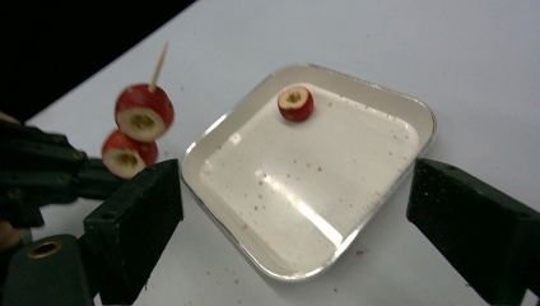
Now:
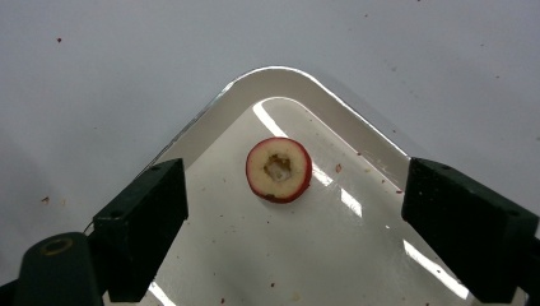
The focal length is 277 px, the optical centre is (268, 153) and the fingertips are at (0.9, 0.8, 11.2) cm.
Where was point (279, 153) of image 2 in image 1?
[294, 92]
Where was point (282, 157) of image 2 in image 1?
[296, 93]
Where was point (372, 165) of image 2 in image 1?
[349, 100]
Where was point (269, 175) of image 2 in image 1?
[288, 101]
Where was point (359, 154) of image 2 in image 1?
[341, 97]
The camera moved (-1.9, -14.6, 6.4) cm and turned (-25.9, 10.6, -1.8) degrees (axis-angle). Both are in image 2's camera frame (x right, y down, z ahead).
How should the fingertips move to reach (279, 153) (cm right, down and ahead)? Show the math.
Match in image 1: (294, 92)
Lens distortion: small
With the camera's turn undone = (294, 92) rotated by (25.9, -10.6, 1.8) degrees = (246, -66)
Disparity in y = -66 - 153 = -219 px
Pixels from centre = -66 - 153 = -219 px
Depth = (focal length * move down - pixels from centre * move ahead) / disparity = (277 * (-14.6) - (-219) * 6.4) / (-219) = (-4044.2 - (-1401.6)) / (-219) = -2642.6 / (-219) = 12.1 cm
Right of the camera = (x - centre x) * depth / focal length = (279 - 268) * 12.1 / 277 = 0.5 cm
Down from the camera = (y - centre y) * depth / focal length = (153 - 153) * 12.1 / 277 = 0.0 cm
Offset = (right, down, depth) - fingertips = (0.5, 0.0, 12.1) - (0.9, 0.8, 11.2) = (-0.4, -0.8, 0.9) cm
Between the fingers? maybe
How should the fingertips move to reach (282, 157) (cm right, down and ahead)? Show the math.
Match in image 1: (296, 93)
Lens distortion: small
With the camera's turn undone = (296, 93) rotated by (25.9, -10.6, 1.8) degrees = (249, -64)
Disparity in y = -64 - 157 = -221 px
Pixels from centre = -64 - 153 = -217 px
Depth = (focal length * move down - pixels from centre * move ahead) / disparity = (277 * (-14.6) - (-217) * 6.4) / (-221) = (-4044.2 - (-1388.8)) / (-221) = -2655.4 / (-221) = 12.0 cm
Right of the camera = (x - centre x) * depth / focal length = (282 - 268) * 12.0 / 277 = 0.6 cm
Down from the camera = (y - centre y) * depth / focal length = (157 - 153) * 12.0 / 277 = 0.2 cm
Offset = (right, down, depth) - fingertips = (0.6, 0.2, 12.0) - (0.9, 0.8, 11.2) = (-0.3, -0.6, 0.8) cm
Between the fingers? maybe
